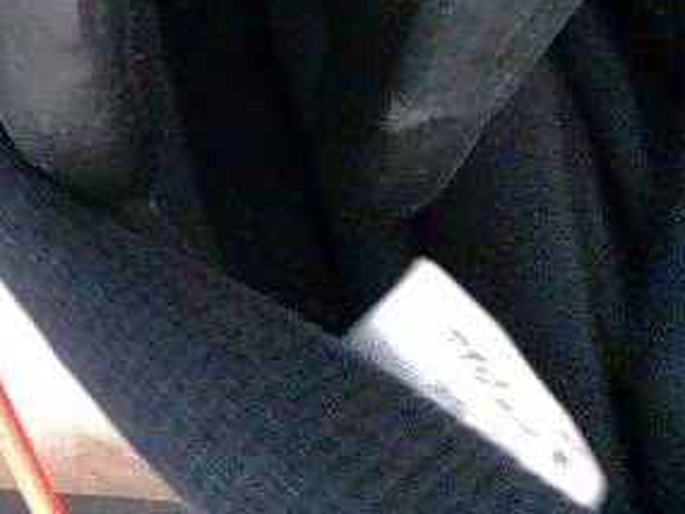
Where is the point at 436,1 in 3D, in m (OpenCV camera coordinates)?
(0.006, -0.018, 0.069)

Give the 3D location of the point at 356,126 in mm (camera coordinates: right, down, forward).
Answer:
(1, -11, 84)

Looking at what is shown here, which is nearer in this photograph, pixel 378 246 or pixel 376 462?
pixel 376 462

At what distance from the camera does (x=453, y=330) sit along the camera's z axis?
0.273 feet

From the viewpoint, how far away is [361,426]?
0.067m

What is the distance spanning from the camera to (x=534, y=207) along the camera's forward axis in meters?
0.099

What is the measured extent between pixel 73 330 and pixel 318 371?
20 millimetres

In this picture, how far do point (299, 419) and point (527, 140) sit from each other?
0.151ft

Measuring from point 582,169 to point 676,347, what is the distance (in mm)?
22

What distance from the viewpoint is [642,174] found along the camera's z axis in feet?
0.362

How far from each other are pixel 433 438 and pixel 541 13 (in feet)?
0.100

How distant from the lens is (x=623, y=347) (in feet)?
0.327

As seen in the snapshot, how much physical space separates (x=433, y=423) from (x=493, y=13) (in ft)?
0.094

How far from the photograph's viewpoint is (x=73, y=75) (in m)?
0.068

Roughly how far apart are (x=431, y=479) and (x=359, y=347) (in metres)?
0.022

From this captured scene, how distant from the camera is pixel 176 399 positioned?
0.232ft

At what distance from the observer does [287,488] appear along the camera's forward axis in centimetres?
6.6

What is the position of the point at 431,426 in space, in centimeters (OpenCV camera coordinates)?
(0.6, 1.2, 6.8)

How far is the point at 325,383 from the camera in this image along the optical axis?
2.72 inches
